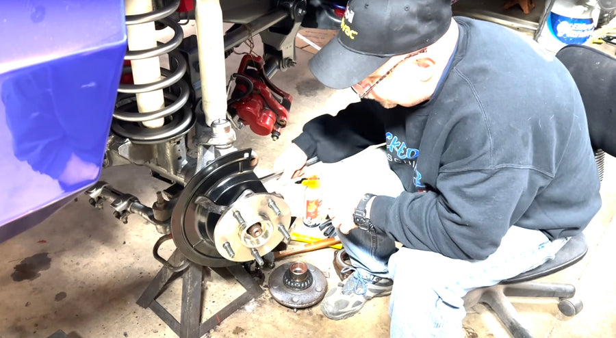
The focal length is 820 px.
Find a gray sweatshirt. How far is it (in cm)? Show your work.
Location: (476, 149)
Edge pixels: (308, 155), (587, 137)
Apparent span = sqrt((587 - 308)^2 + (155 - 137)^2) = 280 px
True span ≈ 62.6 cm
Distance from the camera = focal length * true span / apparent span = 820 * 62.6 / 280 = 183.3 cm
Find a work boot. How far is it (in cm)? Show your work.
Location: (353, 295)
Edge pixels: (321, 310), (390, 279)
Apparent span = sqrt((390 - 321)^2 + (310 - 279)^2) = 76 px
True span ≈ 21.7 cm
Distance from the camera = focal length * true span / apparent span = 820 * 21.7 / 76 = 234.1 cm
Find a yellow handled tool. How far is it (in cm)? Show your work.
Location: (310, 239)
Edge pixels: (291, 235), (341, 247)
Apparent span = sqrt((341 - 291)^2 + (247 - 235)^2) = 51 px
True span ≈ 16.3 cm
Distance from the camera = focal length * true span / apparent span = 820 * 16.3 / 51 = 262.1 cm
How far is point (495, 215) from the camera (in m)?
1.774
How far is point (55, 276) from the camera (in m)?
2.385
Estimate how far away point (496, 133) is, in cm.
174.8
